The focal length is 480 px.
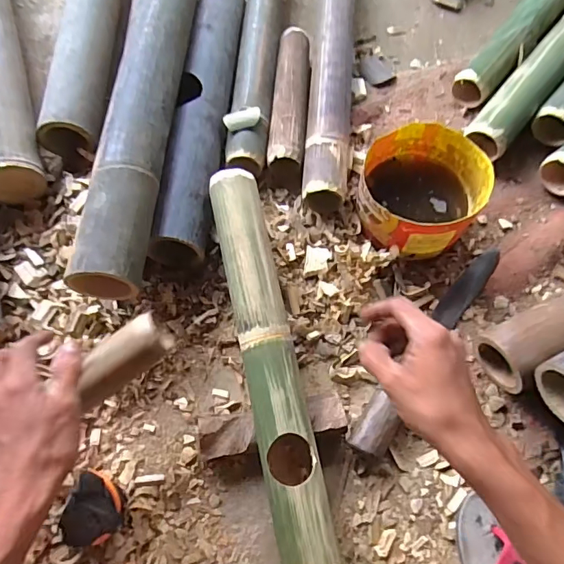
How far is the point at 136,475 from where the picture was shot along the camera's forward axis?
21.18 inches

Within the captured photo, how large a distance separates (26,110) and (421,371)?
1.950ft

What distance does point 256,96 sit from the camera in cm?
64.8

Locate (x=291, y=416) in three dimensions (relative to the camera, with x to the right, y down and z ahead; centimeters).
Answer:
(0.9, 13.7, 48.7)

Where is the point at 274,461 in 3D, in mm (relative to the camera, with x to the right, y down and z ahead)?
(-8, 192, 508)

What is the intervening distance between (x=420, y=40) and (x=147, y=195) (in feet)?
1.700

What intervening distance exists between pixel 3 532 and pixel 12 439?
0.198 ft

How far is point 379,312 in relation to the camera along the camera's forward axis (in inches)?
15.37

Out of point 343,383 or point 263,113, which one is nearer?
point 343,383

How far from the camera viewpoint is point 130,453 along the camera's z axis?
21.57 inches

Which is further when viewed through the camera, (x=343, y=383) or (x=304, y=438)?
(x=343, y=383)

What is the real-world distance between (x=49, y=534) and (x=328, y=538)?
0.301m

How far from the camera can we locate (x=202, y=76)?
0.632m

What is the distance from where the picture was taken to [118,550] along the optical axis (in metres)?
0.509

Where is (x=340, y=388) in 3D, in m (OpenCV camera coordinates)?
(0.071, 0.128, 0.573)

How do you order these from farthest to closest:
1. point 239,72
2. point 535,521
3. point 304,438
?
point 239,72
point 304,438
point 535,521

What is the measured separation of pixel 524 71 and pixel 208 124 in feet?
1.439

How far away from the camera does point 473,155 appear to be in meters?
0.590

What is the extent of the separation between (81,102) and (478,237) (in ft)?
1.817

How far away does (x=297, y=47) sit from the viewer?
68.6 cm

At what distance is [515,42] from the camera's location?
0.676m

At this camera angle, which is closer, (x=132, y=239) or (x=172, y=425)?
(x=132, y=239)

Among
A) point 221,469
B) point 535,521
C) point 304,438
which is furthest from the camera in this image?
point 221,469
